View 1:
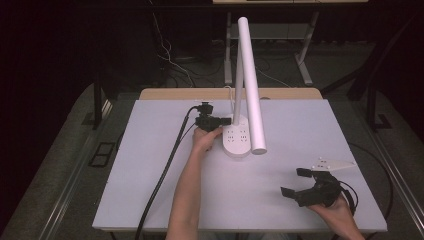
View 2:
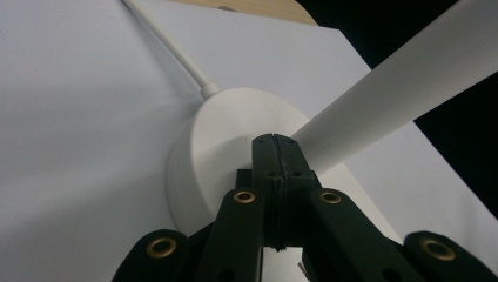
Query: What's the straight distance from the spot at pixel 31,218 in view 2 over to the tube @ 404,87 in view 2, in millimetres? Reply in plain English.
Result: 127 mm
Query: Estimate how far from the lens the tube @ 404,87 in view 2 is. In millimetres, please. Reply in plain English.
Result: 78 mm.
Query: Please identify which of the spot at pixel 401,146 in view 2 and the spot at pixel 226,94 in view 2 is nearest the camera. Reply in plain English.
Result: The spot at pixel 226,94 in view 2 is closer to the camera.
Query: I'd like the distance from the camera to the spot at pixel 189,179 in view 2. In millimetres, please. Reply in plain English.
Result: Around 97 mm.
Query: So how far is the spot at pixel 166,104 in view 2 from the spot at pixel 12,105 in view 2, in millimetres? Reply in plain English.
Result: Straight line: 64 mm.
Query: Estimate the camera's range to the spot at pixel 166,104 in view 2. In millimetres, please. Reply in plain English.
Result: 142 mm or so.
